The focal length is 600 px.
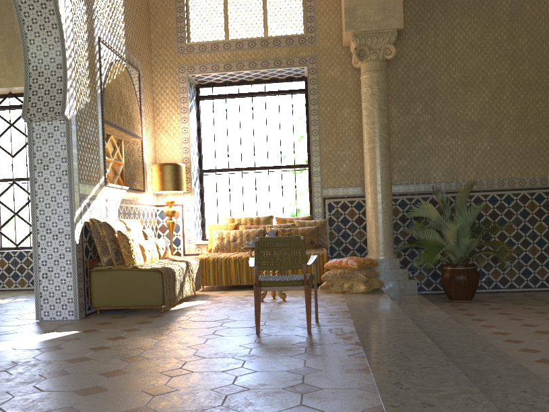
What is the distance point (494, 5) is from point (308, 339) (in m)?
10.1

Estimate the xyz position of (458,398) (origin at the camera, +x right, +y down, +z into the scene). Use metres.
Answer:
(1.38, 1.44, 4.46)

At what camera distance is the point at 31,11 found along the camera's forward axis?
9041mm

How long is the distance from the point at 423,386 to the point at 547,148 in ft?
33.8

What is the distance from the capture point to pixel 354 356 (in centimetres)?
597

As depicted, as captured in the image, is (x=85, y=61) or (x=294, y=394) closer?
(x=294, y=394)

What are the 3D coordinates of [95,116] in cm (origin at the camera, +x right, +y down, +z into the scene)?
(-312, -156, 1034)

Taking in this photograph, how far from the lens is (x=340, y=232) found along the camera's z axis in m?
13.8

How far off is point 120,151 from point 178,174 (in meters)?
1.36

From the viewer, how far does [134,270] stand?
9411mm

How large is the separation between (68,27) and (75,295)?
4175 millimetres

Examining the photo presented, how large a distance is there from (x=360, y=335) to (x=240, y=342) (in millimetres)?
1422

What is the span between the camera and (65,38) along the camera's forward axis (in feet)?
30.0

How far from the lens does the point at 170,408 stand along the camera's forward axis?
441 cm

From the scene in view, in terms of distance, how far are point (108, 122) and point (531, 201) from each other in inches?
364

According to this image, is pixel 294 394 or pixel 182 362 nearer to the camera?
pixel 294 394

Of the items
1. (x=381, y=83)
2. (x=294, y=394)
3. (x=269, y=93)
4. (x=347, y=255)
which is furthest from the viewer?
(x=269, y=93)

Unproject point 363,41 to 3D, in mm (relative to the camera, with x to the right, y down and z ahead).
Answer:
(1869, -3460, 12857)

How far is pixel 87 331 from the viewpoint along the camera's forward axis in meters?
8.01

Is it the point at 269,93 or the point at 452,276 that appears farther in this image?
the point at 269,93

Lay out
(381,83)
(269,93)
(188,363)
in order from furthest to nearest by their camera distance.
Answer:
1. (269,93)
2. (381,83)
3. (188,363)

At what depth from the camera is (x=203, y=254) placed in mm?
13097

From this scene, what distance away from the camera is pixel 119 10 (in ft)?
39.4
